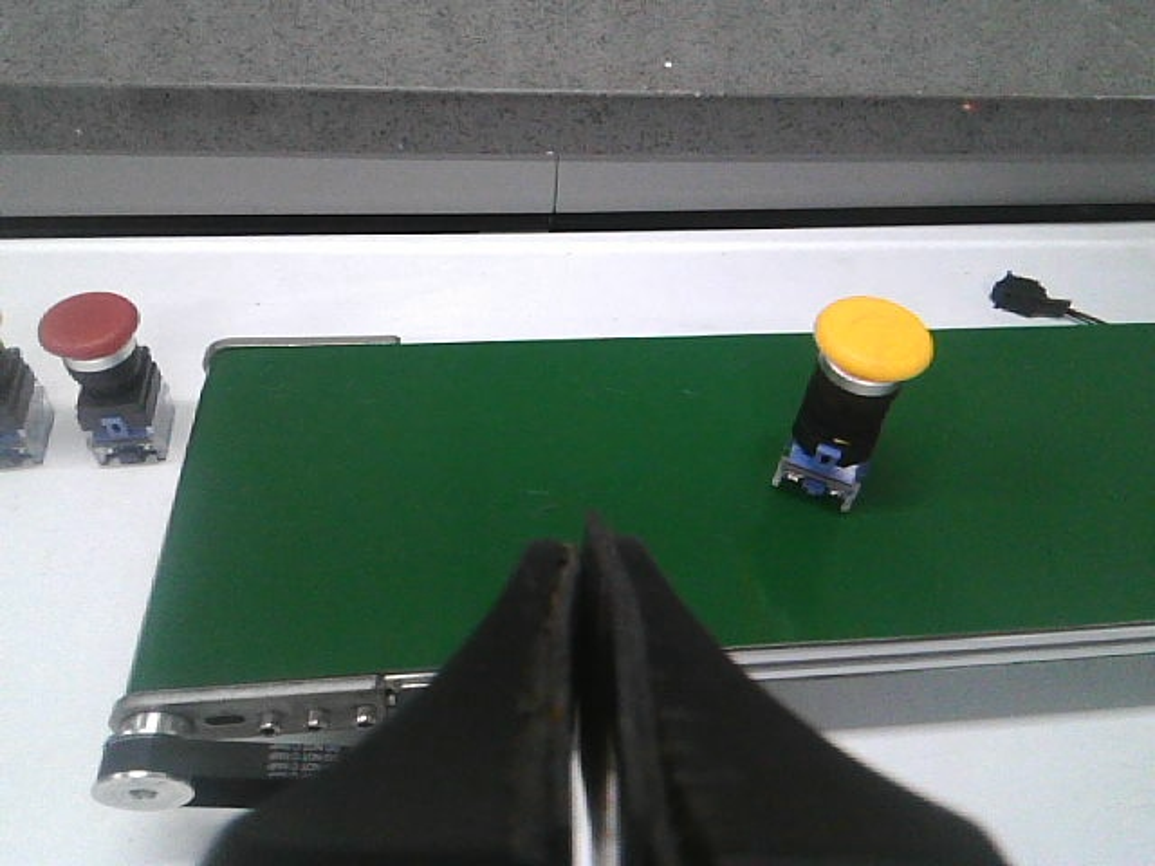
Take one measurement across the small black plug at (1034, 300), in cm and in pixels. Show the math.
Actual size ≈ 4.4 cm
Edges: (995, 287), (1068, 311)
Size in the image = √((1068 − 995)² + (311 − 287)²) = 77 px
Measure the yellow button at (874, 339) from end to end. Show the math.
Actual size ≈ 3.7 cm
Edges: (816, 339), (932, 339)
Size in the image = 932 − 816 = 116 px
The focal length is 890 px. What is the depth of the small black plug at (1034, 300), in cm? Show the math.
Distance from the camera = focal length × actual size ÷ size in the image = 890 × 4.4 ÷ 77 = 50.9 cm
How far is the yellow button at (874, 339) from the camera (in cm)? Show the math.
Distance from the camera = focal length × actual size ÷ size in the image = 890 × 3.7 ÷ 116 = 28.4 cm
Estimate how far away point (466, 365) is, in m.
0.376
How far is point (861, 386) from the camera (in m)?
0.292
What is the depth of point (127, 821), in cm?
30.8
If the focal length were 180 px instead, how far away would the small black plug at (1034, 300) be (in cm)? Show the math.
Distance from the camera = focal length × actual size ÷ size in the image = 180 × 4.4 ÷ 77 = 10.3 cm
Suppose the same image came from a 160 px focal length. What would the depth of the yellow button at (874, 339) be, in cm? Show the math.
Distance from the camera = focal length × actual size ÷ size in the image = 160 × 3.7 ÷ 116 = 5.1 cm
